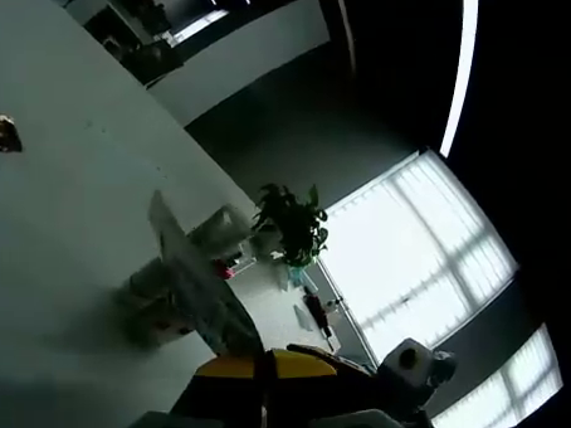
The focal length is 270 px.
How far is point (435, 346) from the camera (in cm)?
183.5
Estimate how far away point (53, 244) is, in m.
0.234
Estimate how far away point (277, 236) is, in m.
1.110
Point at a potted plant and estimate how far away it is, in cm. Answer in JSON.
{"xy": [287, 222], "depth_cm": 111.3}
